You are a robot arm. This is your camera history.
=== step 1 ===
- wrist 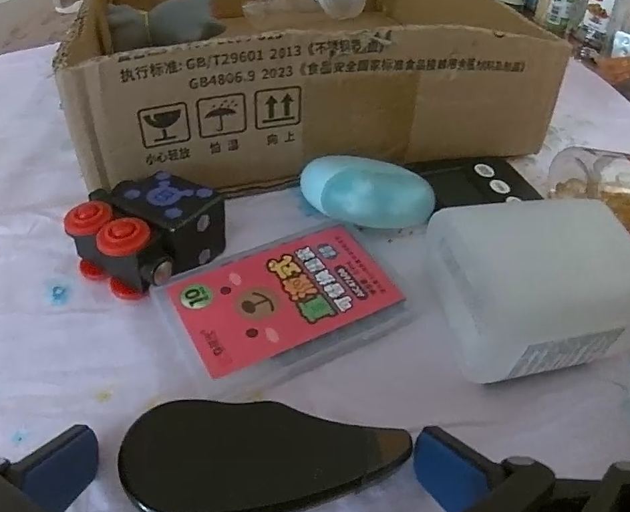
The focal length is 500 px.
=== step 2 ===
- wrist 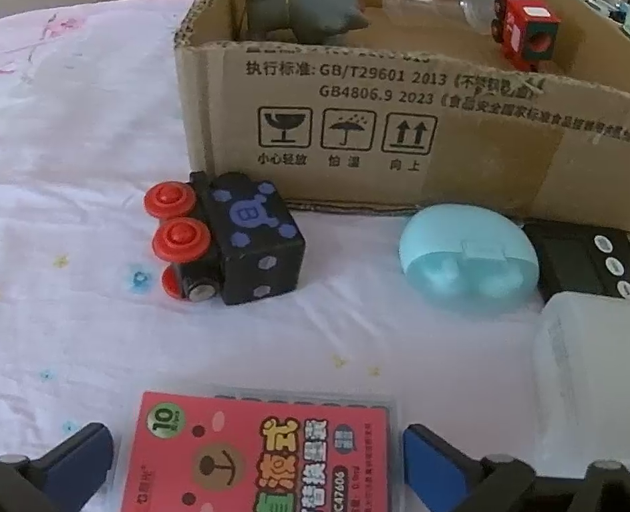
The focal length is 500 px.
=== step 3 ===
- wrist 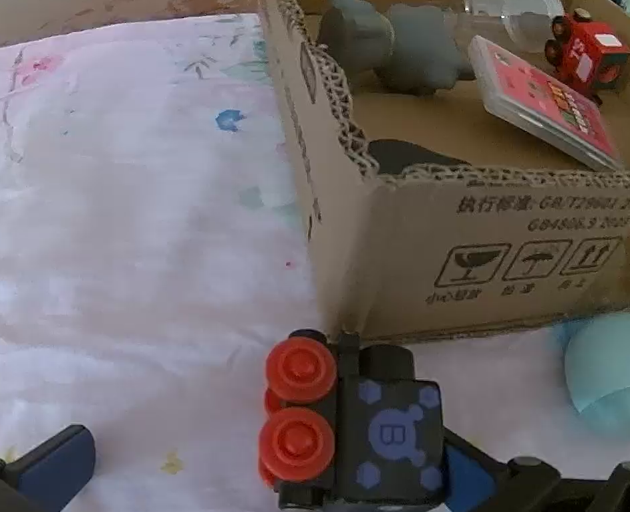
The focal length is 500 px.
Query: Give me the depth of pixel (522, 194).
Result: 0.118 meters
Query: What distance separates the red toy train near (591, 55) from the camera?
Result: 0.252 meters
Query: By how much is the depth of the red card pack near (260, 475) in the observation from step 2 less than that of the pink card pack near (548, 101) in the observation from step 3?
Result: 0.083 meters
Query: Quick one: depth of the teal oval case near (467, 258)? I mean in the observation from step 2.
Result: 0.180 meters
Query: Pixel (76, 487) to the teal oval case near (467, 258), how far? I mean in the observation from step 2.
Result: 0.150 meters
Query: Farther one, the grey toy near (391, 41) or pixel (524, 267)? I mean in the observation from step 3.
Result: the grey toy near (391, 41)
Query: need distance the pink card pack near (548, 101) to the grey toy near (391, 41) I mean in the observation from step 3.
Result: 0.082 meters
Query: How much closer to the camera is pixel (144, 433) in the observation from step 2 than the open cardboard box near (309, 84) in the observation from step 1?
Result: 0.063 meters
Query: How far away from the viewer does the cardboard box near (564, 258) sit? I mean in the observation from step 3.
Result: 0.147 meters
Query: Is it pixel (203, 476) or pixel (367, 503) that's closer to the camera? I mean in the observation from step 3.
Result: pixel (367, 503)
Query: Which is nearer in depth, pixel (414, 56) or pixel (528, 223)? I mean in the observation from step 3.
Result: pixel (528, 223)
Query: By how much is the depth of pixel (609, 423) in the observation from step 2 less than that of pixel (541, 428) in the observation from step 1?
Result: 0.036 meters
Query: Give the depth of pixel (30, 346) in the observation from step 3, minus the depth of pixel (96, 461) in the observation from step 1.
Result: 0.025 meters
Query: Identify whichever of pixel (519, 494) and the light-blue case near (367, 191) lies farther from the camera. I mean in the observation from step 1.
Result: the light-blue case near (367, 191)
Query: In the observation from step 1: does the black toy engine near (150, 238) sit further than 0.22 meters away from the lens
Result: no
